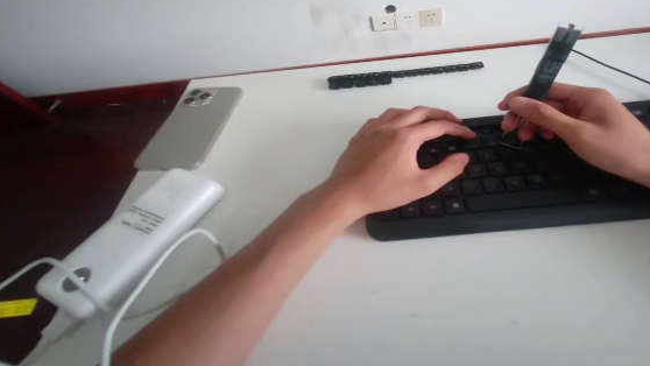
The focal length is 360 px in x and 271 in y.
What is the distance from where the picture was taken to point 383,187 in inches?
12.02

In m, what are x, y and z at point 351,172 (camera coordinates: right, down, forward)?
(0.024, -0.012, 0.316)

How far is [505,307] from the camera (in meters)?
0.291

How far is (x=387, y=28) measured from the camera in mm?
1157

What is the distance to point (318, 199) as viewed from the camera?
12.37 inches

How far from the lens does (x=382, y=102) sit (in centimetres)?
42.5

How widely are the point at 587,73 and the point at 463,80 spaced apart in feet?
0.495

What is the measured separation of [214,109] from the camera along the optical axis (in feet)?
1.595

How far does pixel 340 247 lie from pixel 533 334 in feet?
0.510

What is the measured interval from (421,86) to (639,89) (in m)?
0.248

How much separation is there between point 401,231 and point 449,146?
0.384 feet

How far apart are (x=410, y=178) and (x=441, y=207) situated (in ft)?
0.159

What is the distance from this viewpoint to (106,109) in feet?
6.228

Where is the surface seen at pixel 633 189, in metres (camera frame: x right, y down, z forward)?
(0.256, 0.012, 0.283)

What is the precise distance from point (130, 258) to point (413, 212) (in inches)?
9.42

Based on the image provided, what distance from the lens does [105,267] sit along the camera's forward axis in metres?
0.365

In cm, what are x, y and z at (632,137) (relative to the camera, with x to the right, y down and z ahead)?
(23.0, -3.9, 24.0)

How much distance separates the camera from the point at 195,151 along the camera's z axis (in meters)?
0.455
